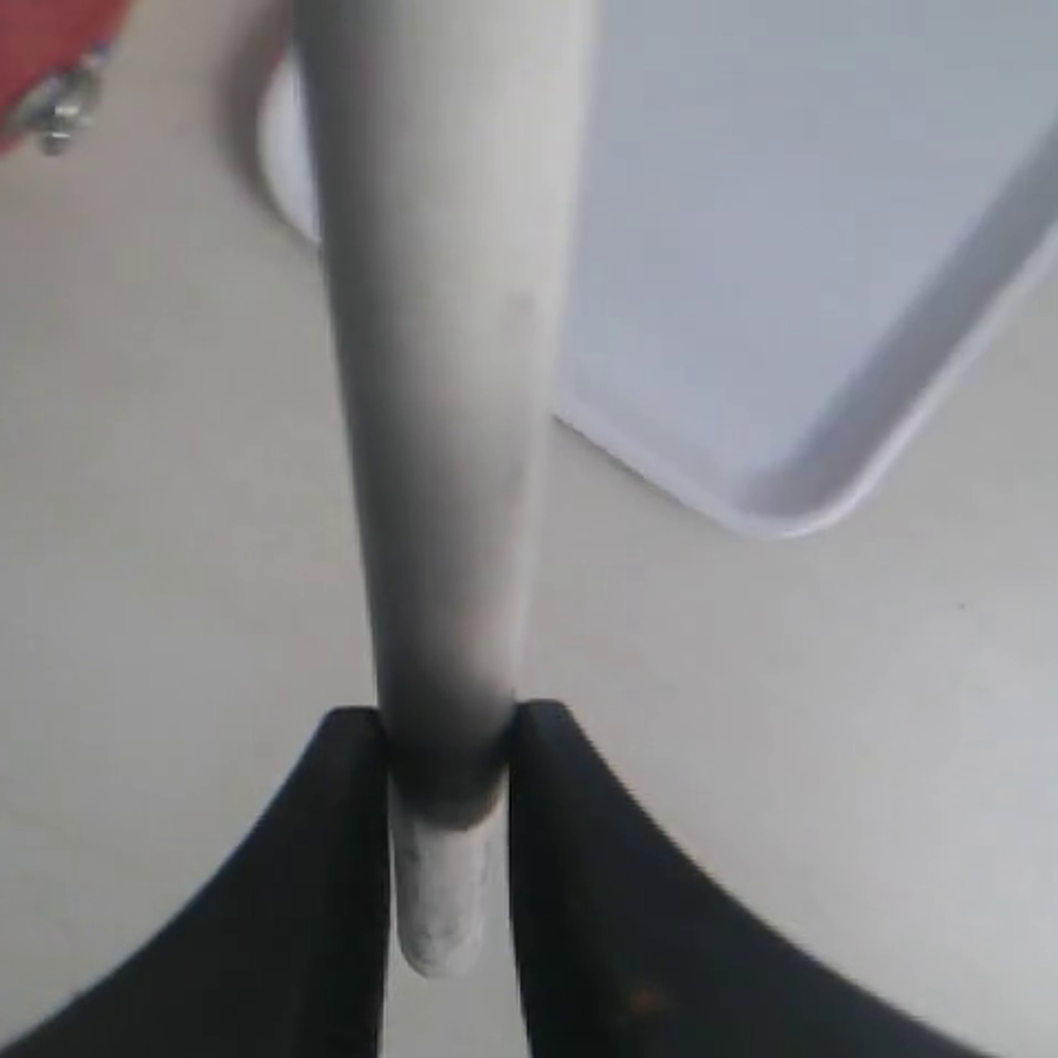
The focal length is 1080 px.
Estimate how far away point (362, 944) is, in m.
0.09
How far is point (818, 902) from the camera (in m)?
0.33
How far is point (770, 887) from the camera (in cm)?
33.2
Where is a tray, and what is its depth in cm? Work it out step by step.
Position in the image: (832, 186)
Endpoints: (576, 267), (1039, 267)
Span in pixels = 1039 - 576 = 463 px
Actual span ≈ 12.8 cm
Depth = focal length × actual span / span in pixels = 1080 × 12.8 / 463 = 29.9 cm
